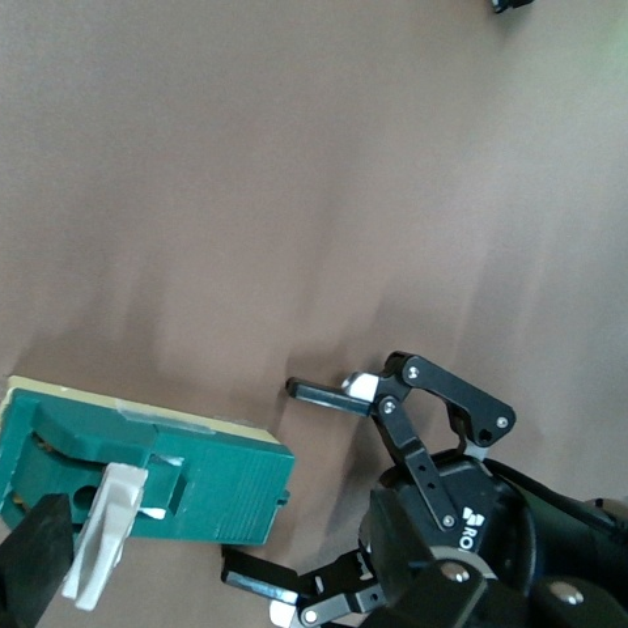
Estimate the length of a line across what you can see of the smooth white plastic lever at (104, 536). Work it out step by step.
True size ~ 1.2 cm
Endpoints: (83, 528), (122, 543)
Size in the image = sqrt((122 - 83)**2 + (543 - 528)**2) = 42 px
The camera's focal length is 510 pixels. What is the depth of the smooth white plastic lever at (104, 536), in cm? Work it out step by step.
Depth = focal length * true size / size in the image = 510 * 1.2 / 42 = 14.6 cm
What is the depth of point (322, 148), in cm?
23.3
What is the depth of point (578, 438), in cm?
36.4
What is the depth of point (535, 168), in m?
0.297
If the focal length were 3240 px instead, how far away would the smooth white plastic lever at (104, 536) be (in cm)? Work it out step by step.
Depth = focal length * true size / size in the image = 3240 * 1.2 / 42 = 92.6 cm
